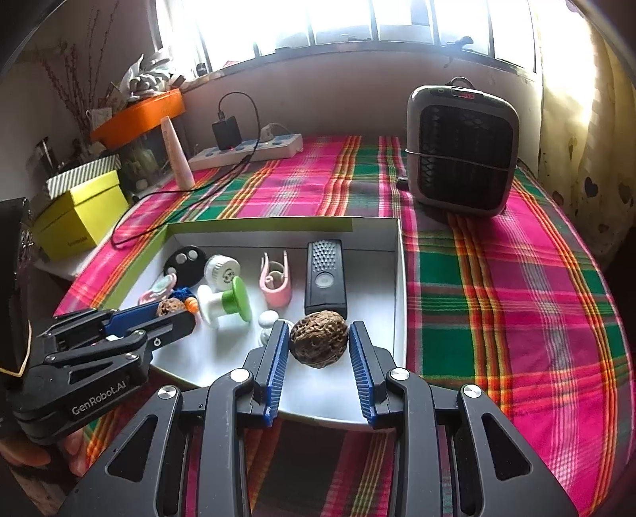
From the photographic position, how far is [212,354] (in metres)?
0.158

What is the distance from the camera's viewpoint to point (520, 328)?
0.131 meters

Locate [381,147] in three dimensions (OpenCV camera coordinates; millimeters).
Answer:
(118, -217, 397)

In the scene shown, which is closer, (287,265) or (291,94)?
(287,265)

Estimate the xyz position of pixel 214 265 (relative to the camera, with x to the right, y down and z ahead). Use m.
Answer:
(-0.081, -0.001, 0.183)

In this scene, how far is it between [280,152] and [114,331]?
380 millimetres

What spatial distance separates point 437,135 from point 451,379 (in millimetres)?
202

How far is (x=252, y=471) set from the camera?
0.100 m

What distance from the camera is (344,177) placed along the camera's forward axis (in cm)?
31.6

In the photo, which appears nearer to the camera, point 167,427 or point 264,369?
point 167,427

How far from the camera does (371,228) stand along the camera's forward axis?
7.45 inches

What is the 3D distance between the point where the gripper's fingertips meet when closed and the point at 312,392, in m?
0.038

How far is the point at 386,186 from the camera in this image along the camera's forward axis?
11.24 inches

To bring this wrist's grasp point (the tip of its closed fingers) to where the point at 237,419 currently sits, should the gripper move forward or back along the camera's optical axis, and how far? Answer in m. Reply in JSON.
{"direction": "back", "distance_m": 0.069}

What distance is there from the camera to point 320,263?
174 mm

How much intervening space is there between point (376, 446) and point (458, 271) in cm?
14.7

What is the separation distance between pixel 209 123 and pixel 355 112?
15.19 inches

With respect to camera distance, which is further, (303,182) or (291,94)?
(291,94)

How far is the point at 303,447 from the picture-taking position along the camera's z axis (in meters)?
0.110

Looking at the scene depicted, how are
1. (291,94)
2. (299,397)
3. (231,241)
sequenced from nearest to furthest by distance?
(299,397) → (231,241) → (291,94)

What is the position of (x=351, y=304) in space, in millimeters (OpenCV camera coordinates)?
(26, 27, 172)

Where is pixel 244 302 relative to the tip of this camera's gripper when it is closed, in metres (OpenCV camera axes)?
(-0.050, -0.012, 0.033)

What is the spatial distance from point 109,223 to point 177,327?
42.4 centimetres

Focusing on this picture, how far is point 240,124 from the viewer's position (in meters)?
0.528

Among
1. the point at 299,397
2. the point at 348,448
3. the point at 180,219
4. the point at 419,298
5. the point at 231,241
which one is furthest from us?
the point at 180,219

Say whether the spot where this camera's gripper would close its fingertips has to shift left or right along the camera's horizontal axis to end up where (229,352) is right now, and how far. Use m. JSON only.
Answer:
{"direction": "left", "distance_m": 0.062}
